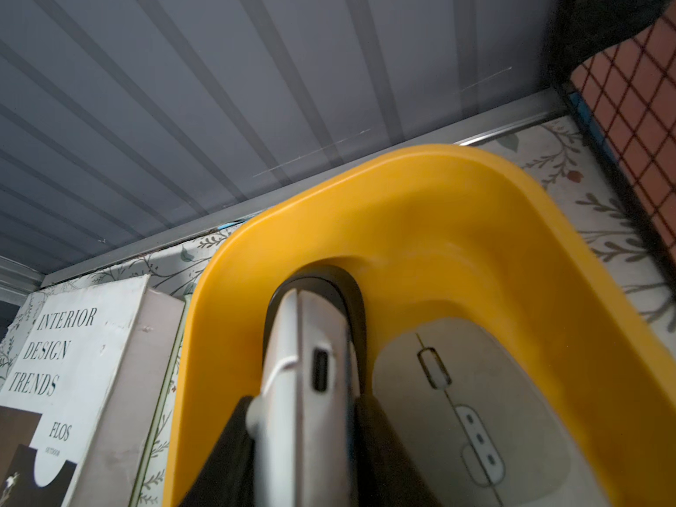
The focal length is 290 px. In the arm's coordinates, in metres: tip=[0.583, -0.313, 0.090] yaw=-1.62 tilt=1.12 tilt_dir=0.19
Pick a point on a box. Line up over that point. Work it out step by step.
Box: pixel (430, 164)
Going straight down, the gripper lands at: (303, 410)
Gap right in the picture ≈ 0.059 m
Gap up in the picture ≈ 0.090 m
Picture right, in the arm's axes = (cos(yaw), sin(yaw)) = (cos(-1.62), sin(-1.62)) = (-0.049, -0.999)
Picture up, in the arm's axes = (-sin(yaw), cos(yaw)) = (0.999, -0.049)
Move = gap right × picture right + gap up × picture up = 0.059 × (-0.049, -0.999) + 0.090 × (0.999, -0.049) = (0.087, -0.063) m
Goal = tip + move = (0.583, -0.313) + (0.087, -0.063) = (0.670, -0.376) m
Length of the move = √(0.087² + (-0.063)²) = 0.107 m
Lined up already (within 0.02 m)? 0.107 ≥ 0.02, so no
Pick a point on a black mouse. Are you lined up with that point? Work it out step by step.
Black mouse: pixel (350, 284)
Going straight down, the gripper lands at: (303, 410)
Gap right in the picture ≈ 0.005 m
Gap up in the picture ≈ 0.065 m
Picture right, in the arm's axes = (cos(yaw), sin(yaw)) = (cos(-1.62), sin(-1.62)) = (-0.049, -0.999)
Picture up, in the arm's axes = (-sin(yaw), cos(yaw)) = (0.999, -0.049)
Move = gap right × picture right + gap up × picture up = 0.005 × (-0.049, -0.999) + 0.065 × (0.999, -0.049) = (0.065, -0.008) m
Goal = tip + move = (0.583, -0.313) + (0.065, -0.008) = (0.648, -0.321) m
Length of the move = √(0.065² + (-0.008)²) = 0.065 m
Lined up (within 0.02 m)? 0.065 ≥ 0.02, so no
